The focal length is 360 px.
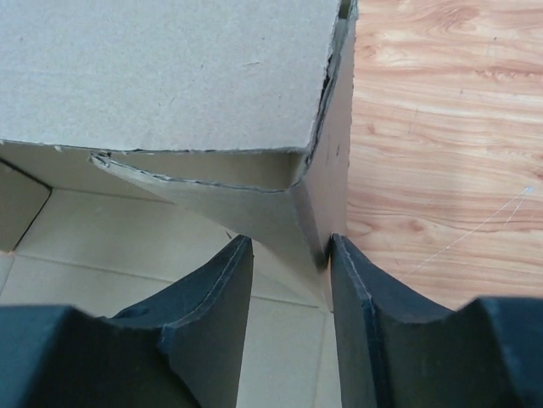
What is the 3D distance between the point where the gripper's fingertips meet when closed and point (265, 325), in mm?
118

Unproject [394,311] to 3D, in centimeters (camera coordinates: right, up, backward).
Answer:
(2.5, -2.2, -7.3)

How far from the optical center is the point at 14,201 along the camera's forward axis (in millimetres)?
285

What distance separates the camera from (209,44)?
0.098 m

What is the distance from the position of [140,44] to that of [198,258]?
0.622 ft

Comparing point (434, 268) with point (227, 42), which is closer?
point (227, 42)

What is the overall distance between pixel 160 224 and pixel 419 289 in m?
0.196

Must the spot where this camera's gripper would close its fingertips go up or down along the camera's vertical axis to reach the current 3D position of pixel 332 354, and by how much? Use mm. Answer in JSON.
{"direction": "down", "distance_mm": 81}

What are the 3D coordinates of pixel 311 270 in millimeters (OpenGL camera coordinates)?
(17, -28, -152)

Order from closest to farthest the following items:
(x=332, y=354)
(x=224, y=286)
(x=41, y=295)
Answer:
1. (x=224, y=286)
2. (x=332, y=354)
3. (x=41, y=295)

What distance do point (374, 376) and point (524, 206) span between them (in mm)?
238

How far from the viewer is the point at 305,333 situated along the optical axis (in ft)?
0.793

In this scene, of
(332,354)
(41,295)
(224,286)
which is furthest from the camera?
(41,295)

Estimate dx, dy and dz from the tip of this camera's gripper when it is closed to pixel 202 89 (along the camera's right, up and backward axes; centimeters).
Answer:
(-1.9, 4.6, 5.6)

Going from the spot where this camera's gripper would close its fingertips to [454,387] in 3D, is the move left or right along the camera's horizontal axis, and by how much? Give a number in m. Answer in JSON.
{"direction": "right", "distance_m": 0.019}

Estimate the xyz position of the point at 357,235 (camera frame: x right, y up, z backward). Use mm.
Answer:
(62, -23, -257)

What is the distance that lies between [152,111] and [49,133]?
1.18 inches

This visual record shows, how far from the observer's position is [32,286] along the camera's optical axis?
29.1cm

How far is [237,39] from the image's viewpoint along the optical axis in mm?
96

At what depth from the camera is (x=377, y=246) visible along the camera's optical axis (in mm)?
252

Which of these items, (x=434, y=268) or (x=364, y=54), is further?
(x=364, y=54)

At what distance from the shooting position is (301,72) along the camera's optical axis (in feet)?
0.287

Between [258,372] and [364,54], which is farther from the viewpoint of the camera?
[364,54]

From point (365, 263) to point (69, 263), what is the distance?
0.262 metres

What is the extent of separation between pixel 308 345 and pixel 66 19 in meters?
0.214

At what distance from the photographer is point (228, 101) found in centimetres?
9.0

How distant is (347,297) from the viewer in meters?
0.099
